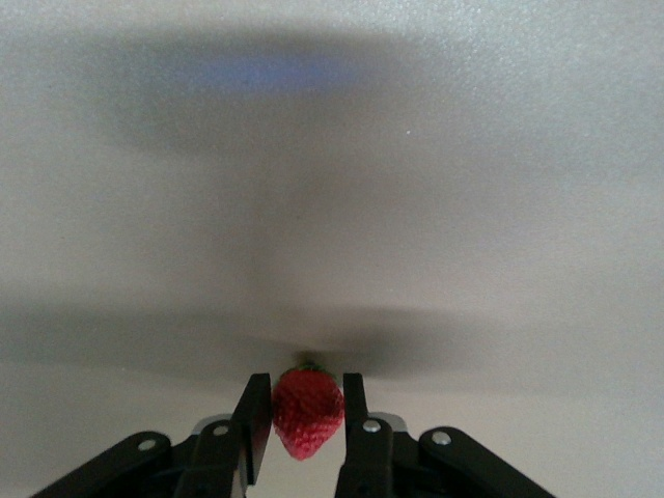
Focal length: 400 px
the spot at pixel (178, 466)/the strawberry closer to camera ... the spot at pixel (178, 466)
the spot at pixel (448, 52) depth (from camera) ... 118 mm
